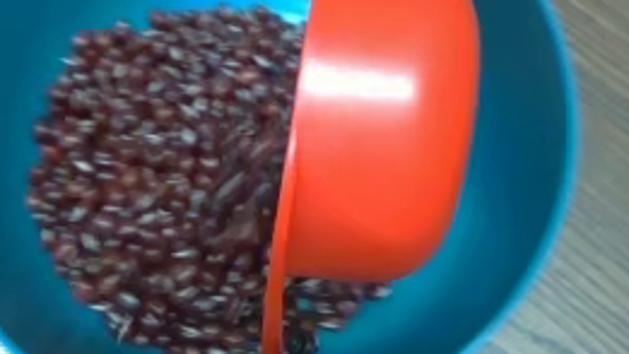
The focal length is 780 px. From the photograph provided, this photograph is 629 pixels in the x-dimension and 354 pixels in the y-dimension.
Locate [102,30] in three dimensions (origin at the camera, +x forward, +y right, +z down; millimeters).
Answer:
(257, -71, -49)

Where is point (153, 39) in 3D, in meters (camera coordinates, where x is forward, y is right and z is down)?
(0.258, -0.054, -0.046)

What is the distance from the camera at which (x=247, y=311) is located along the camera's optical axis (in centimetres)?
23.1

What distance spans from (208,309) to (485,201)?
88mm

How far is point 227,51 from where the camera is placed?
0.260 m

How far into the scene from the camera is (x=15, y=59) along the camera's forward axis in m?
0.231

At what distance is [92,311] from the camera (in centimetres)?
22.8

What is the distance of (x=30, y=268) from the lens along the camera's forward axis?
218mm

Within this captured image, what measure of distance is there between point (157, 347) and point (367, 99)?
125mm

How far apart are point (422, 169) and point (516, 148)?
91 mm

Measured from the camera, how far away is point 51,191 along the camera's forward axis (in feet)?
0.767

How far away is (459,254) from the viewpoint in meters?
0.236

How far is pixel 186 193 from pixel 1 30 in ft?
0.236

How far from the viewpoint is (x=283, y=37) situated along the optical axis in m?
0.266

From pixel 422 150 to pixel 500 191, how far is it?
0.313 ft

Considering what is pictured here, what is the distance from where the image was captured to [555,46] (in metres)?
0.203

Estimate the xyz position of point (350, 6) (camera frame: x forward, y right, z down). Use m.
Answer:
(0.139, 0.006, -0.030)

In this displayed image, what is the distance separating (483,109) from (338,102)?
11.8 centimetres
